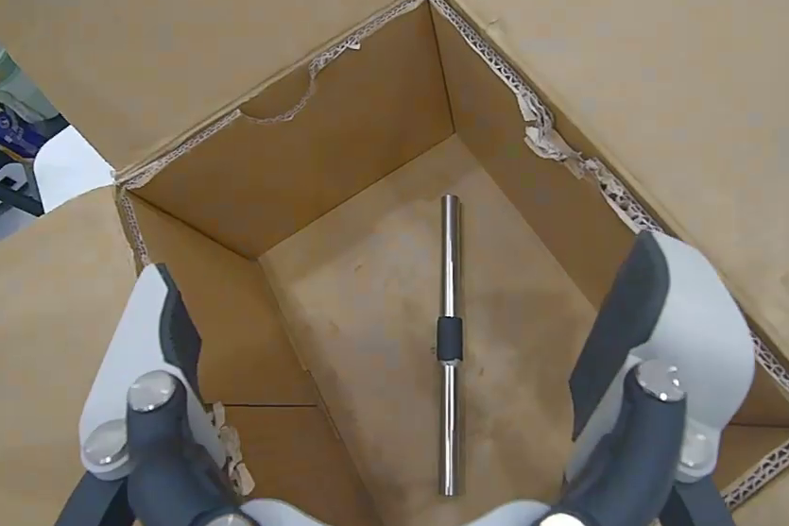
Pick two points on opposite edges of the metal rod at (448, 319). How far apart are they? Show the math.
True size ≈ 21.7 cm
Edges: (446, 195), (452, 496)
Apparent size = √((452 - 446)² + (496 - 195)²) = 301 px
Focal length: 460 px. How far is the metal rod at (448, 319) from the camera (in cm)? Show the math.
Distance from the camera = focal length × true size / apparent size = 460 × 21.7 / 301 = 33.2 cm
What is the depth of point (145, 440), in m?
0.071
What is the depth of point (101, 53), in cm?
24.4
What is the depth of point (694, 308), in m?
0.082
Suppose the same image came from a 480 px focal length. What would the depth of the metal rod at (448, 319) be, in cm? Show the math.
Distance from the camera = focal length × true size / apparent size = 480 × 21.7 / 301 = 34.6 cm
